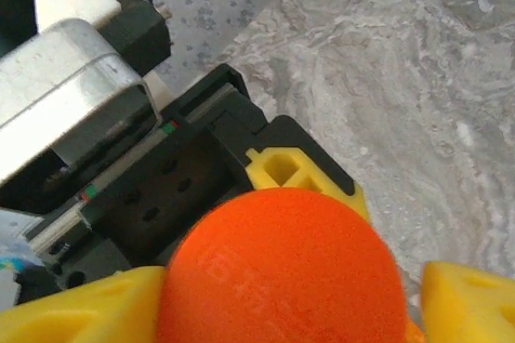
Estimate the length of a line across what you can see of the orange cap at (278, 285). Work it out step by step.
Actual span ≈ 4.9 cm
Edges: (163, 285), (401, 285)
Span in the image = 401 - 163 = 238 px
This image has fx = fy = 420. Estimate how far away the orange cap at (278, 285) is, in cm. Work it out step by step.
Depth = focal length · actual span / span in the image = 420 · 4.9 / 238 = 8.6 cm
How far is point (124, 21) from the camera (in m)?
0.11
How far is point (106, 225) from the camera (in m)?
0.14
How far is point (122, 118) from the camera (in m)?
0.11
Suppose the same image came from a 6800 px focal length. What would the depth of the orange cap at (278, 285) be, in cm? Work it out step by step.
Depth = focal length · actual span / span in the image = 6800 · 4.9 / 238 = 140.0 cm
